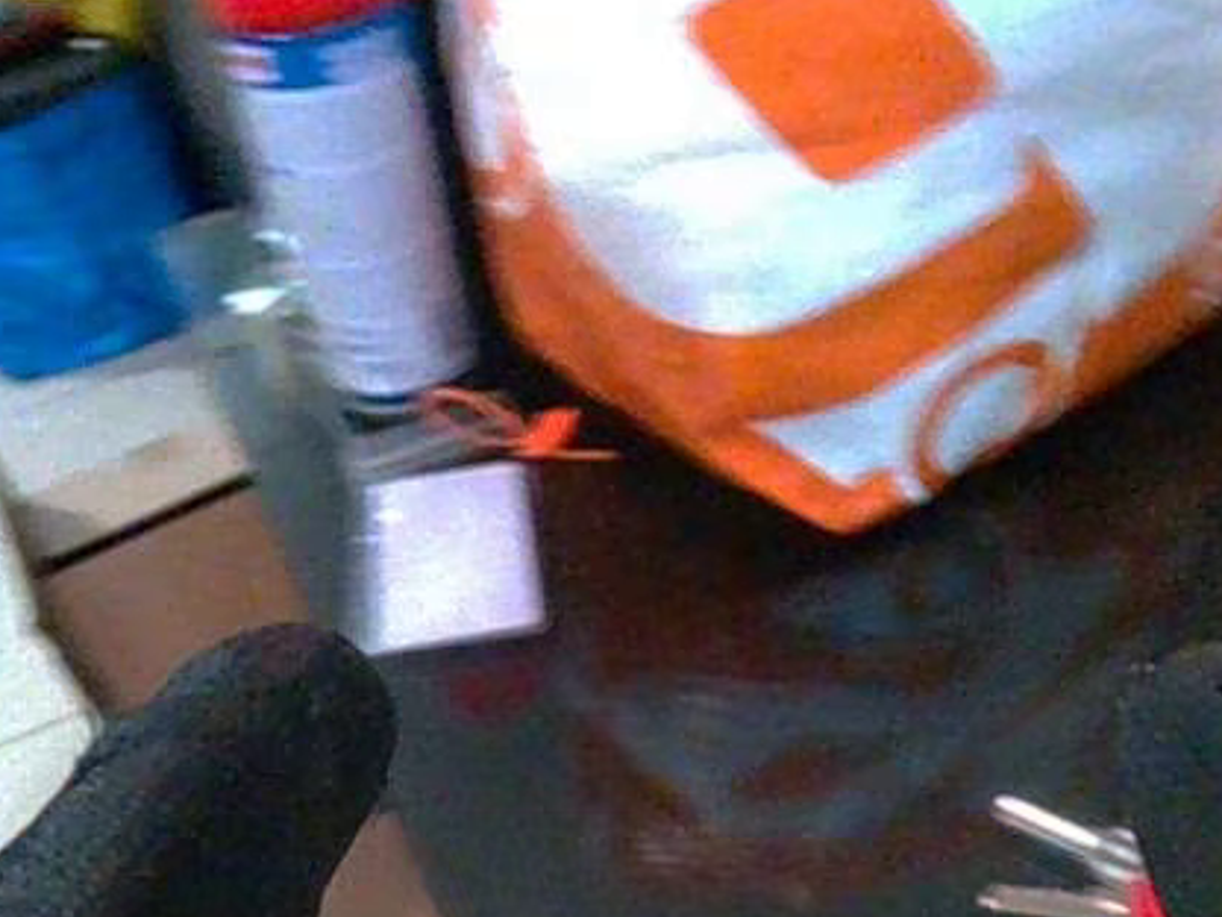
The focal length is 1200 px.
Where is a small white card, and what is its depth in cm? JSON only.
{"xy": [450, 551], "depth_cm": 39.5}
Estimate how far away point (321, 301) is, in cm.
41.8
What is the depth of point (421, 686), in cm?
36.4
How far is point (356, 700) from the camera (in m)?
0.09
